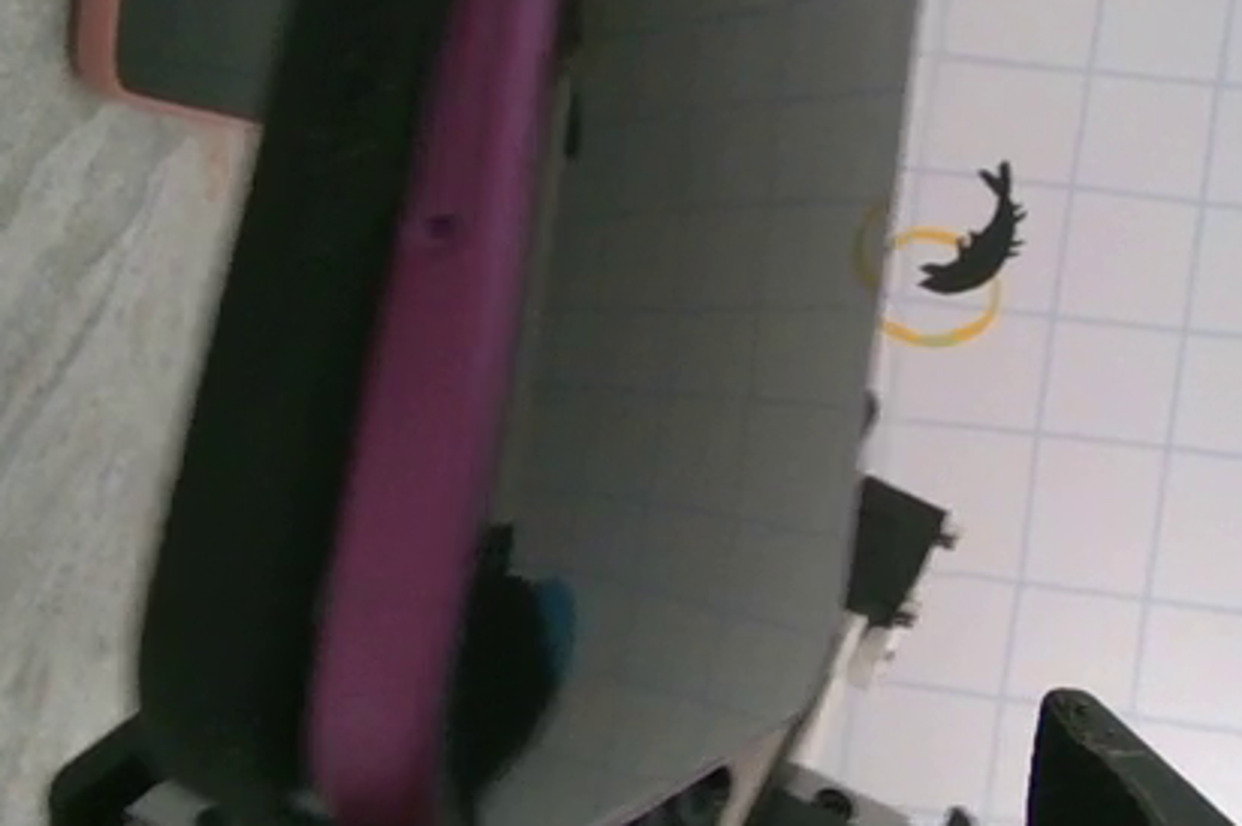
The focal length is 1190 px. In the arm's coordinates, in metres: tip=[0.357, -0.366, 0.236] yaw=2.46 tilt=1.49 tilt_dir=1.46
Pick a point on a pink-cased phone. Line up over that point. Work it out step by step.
Pink-cased phone: at (423, 453)
Spot straight below the gripper: left of the image
Error right in the image ≈ 0.022 m
Error up in the image ≈ 0.040 m
Image right, in the arm's axes = (cos(yaw), sin(yaw)) = (cos(2.46), sin(2.46)) = (-0.777, 0.630)
Image up, in the arm's axes = (-sin(yaw), cos(yaw)) = (-0.630, -0.777)
Move = error right * image right + error up * image up = 0.022 * (-0.777, 0.630) + 0.040 * (-0.630, -0.777) = (-0.042, -0.017) m
New position = tip + move = (0.357, -0.366) + (-0.042, -0.017) = (0.315, -0.383) m
Length of the move = sqrt((-0.042)^2 + (-0.017)^2) = 0.045 m
Lined up before moving (within 0.02 m)? 0.045 >= 0.02, so no
